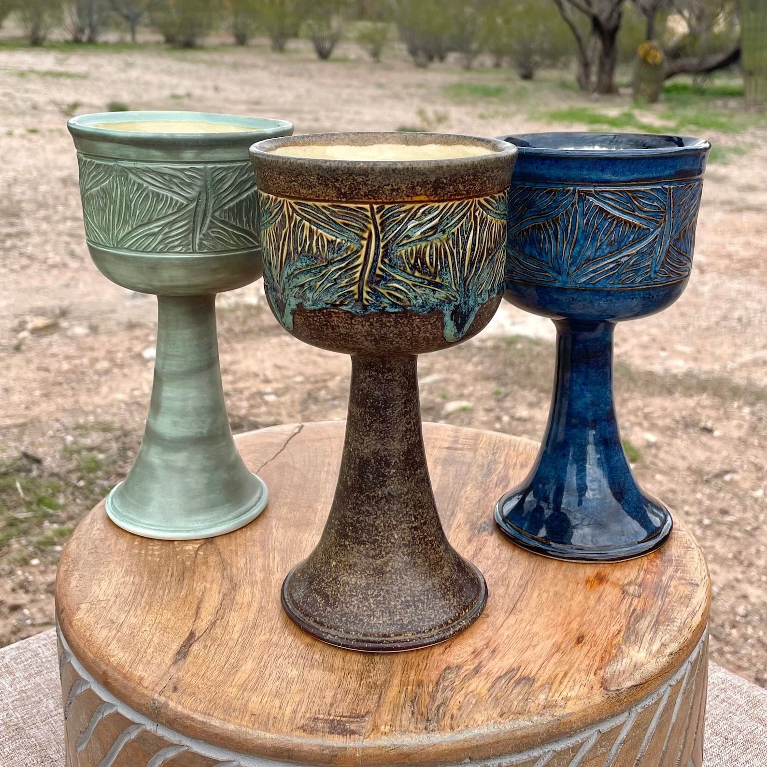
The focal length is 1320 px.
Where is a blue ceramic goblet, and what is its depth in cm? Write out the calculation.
Position in the image: (588, 286)
Edges: (575, 559), (609, 135)
Apparent size = √((609 − 575)² + (559 − 135)²) = 425 px
Real size ≈ 17.4 cm
Depth = focal length × real size / apparent size = 1320 × 17.4 / 425 = 54.0 cm
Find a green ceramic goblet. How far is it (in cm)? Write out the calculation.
Position in the image: (185, 262)
Edges: (166, 112), (191, 535)
Apparent size = √((191 − 166)² + (535 − 112)²) = 424 px
Real size ≈ 18.1 cm
Depth = focal length × real size / apparent size = 1320 × 18.1 / 424 = 56.3 cm
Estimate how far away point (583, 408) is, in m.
0.586
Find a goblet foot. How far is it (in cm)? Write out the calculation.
Position in the image: (383, 532)
Edges: (383, 357), (383, 649)
Apparent size = 649 − 357 = 292 px
Real size ≈ 11.7 cm
Depth = focal length × real size / apparent size = 1320 × 11.7 / 292 = 52.9 cm
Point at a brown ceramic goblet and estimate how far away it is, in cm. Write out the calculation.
Position in the image: (385, 309)
Edges: (381, 136), (385, 650)
Apparent size = √((385 − 381)² + (650 − 136)²) = 514 px
Real size ≈ 18.8 cm
Depth = focal length × real size / apparent size = 1320 × 18.8 / 514 = 48.3 cm
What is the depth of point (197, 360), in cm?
60.6
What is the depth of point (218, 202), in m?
0.543
